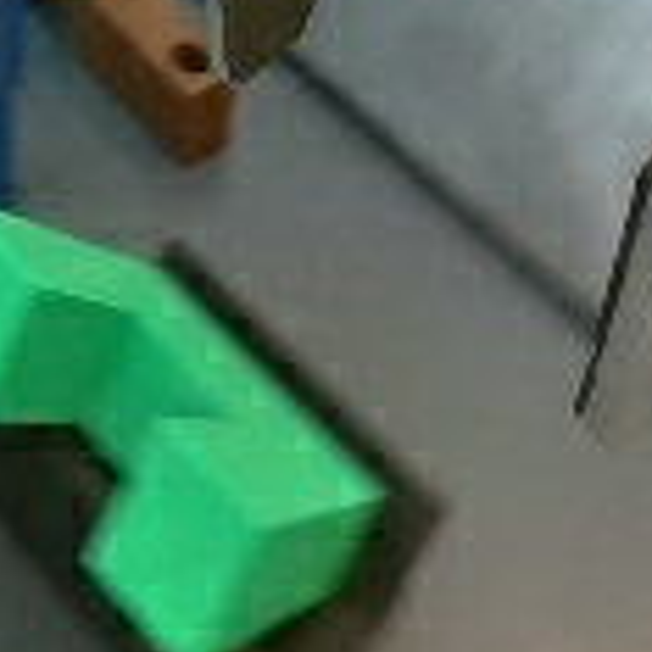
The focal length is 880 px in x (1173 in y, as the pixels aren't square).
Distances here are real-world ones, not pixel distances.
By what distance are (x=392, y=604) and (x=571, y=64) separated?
0.227 meters

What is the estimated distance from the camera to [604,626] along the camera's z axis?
0.310 m

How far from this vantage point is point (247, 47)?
0.536ft

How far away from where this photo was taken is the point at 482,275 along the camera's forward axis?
1.313 feet

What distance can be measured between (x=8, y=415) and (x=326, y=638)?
111 millimetres

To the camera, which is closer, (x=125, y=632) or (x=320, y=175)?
(x=125, y=632)

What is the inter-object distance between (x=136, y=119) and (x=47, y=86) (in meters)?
0.040

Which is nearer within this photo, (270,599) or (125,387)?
(270,599)

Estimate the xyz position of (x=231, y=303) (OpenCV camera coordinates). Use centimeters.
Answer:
(-3.2, -0.6, 30.0)

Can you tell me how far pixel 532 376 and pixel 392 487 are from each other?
0.118m

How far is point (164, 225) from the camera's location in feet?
1.197

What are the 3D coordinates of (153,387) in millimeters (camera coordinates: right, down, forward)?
(-48, 13, 244)

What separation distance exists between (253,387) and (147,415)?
3.9 cm

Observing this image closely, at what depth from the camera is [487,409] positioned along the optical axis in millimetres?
355

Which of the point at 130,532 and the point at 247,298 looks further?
the point at 247,298

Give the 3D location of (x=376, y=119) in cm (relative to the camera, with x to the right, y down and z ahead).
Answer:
(2.5, -7.6, 43.2)

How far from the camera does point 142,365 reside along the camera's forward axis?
246 millimetres

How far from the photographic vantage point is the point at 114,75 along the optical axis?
0.395 m

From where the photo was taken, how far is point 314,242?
383mm

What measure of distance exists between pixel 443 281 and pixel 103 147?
154 mm

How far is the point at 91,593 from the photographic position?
9.93 inches

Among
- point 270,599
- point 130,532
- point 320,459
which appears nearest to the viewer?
point 130,532

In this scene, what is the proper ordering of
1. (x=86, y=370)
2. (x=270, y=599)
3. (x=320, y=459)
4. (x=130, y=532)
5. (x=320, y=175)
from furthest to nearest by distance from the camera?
(x=320, y=175)
(x=320, y=459)
(x=86, y=370)
(x=270, y=599)
(x=130, y=532)
